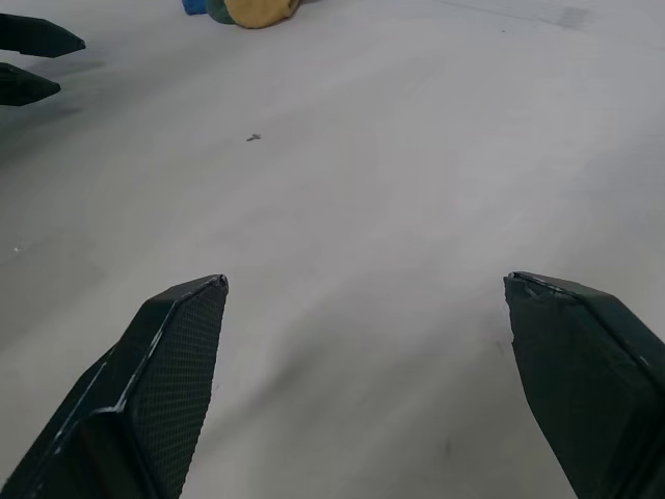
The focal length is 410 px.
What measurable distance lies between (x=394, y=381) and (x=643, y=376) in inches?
3.20

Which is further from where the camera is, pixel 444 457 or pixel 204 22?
pixel 204 22

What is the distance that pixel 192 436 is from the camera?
0.250ft

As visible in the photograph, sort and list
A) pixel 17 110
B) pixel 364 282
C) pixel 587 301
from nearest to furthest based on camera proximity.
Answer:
pixel 587 301 < pixel 364 282 < pixel 17 110

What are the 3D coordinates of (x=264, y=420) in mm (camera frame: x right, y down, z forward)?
(-20, 55, 130)

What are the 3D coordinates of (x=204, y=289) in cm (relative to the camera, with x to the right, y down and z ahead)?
(-2.6, 0.9, 8.8)

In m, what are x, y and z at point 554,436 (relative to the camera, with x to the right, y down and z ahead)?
(0.043, 0.035, 0.075)

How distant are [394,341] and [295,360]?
0.115ft

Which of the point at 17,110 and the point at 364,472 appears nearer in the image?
the point at 364,472

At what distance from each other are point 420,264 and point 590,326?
93 millimetres

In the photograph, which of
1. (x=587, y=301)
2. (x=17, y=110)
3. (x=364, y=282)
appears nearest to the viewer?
(x=587, y=301)

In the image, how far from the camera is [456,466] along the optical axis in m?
0.10

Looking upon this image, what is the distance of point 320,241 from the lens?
0.576 ft

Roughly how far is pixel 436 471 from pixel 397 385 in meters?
0.03

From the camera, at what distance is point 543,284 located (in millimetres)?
84

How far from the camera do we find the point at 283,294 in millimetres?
160

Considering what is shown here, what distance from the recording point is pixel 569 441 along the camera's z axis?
0.232ft

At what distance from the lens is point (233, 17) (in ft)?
1.15

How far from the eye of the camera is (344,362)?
0.14 m

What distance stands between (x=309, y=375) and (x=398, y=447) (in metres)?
0.04

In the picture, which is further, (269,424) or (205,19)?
(205,19)

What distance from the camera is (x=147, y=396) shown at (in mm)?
61

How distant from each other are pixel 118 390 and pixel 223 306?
0.04 meters
